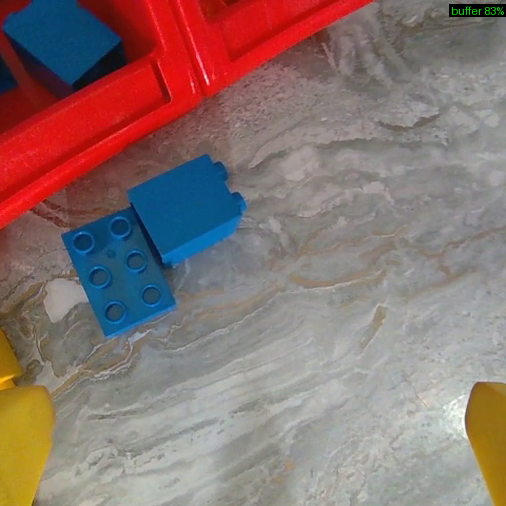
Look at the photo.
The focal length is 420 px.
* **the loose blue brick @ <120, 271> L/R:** Left
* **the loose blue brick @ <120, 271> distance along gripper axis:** 8.4 centimetres
